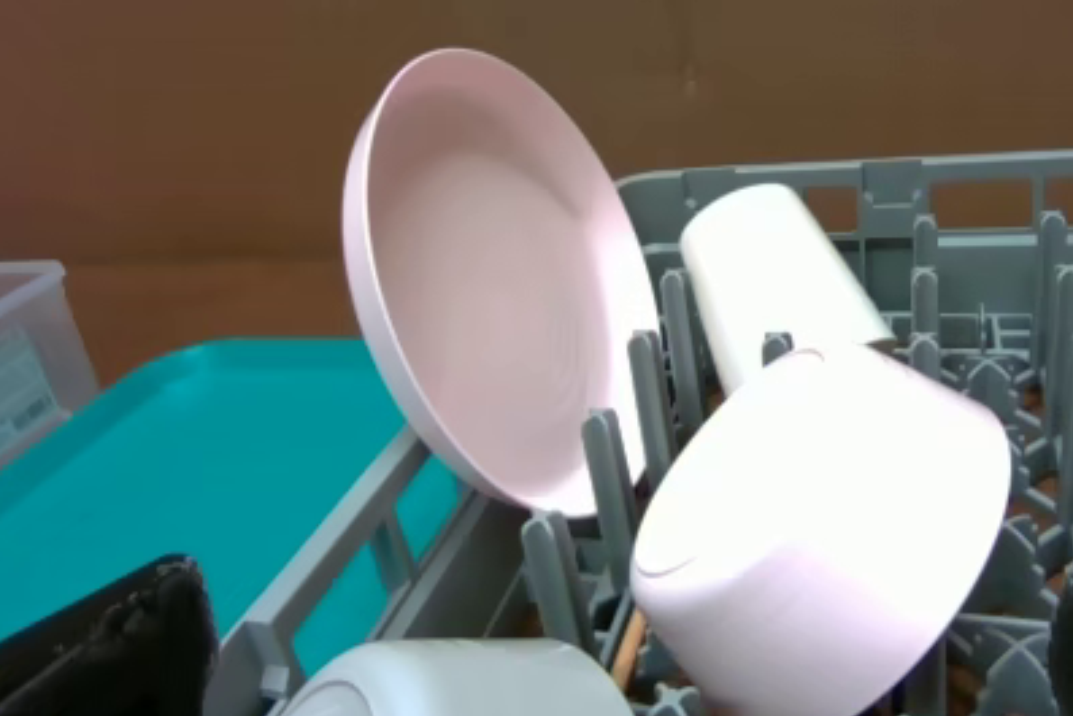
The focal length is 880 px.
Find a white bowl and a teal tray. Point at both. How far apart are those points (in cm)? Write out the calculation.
White bowl: at (831, 501), depth ≈ 20.8 cm
Teal tray: at (206, 463), depth ≈ 47.9 cm
Difference across the image ≈ 28.3 cm
Depth difference = 47.9 − 20.8 = 27.1 cm
Total distance = √(difference across the image² + depth difference²) = √(28.3² + 27.1²) = 39.2 cm
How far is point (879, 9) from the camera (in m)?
0.53
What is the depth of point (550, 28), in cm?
59.5
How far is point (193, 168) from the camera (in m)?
0.77
